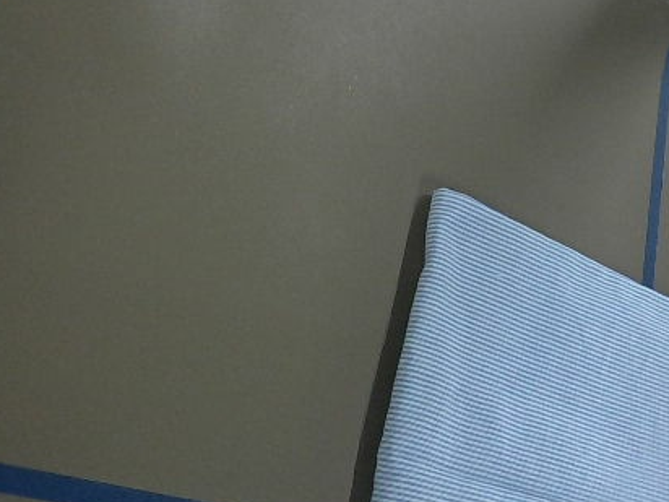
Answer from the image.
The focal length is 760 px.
**Question:** Camera distance of pixel [231, 117]?
(1) 0.339 meters
(2) 0.925 meters
(3) 0.560 meters
(4) 0.205 meters
**Answer:** (1) 0.339 meters

**Question:** how much further is pixel [608, 18] than pixel [330, 252] from the cam
(1) 0.038 meters
(2) 0.225 meters
(3) 0.068 meters
(4) 0.124 meters
**Answer:** (4) 0.124 meters

**Question:** Let me know the depth of pixel [306, 434].
(1) 0.338 meters
(2) 0.624 meters
**Answer:** (1) 0.338 meters

**Question:** Is it the case that pixel [491, 189] lies farther from the camera than pixel [0, 437]?
(1) Yes
(2) No
**Answer:** (1) Yes

**Question:** Report the depth value at pixel [237, 471].
(1) 0.149 meters
(2) 0.683 meters
(3) 0.070 meters
(4) 0.319 meters
**Answer:** (4) 0.319 meters

